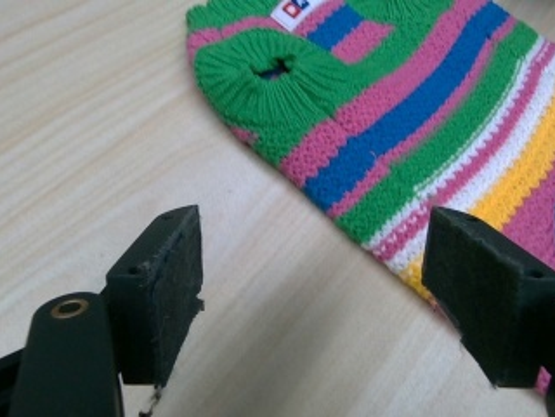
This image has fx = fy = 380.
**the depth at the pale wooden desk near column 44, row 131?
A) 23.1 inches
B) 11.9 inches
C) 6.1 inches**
C

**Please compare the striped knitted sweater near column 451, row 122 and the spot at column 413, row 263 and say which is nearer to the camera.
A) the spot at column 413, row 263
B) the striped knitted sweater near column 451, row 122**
A

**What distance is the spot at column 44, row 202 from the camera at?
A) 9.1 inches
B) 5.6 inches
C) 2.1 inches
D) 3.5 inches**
B

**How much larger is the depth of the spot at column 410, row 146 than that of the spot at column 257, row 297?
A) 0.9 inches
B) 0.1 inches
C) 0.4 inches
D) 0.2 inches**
A

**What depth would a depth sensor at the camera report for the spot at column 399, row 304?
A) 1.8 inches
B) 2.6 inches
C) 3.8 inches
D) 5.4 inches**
D

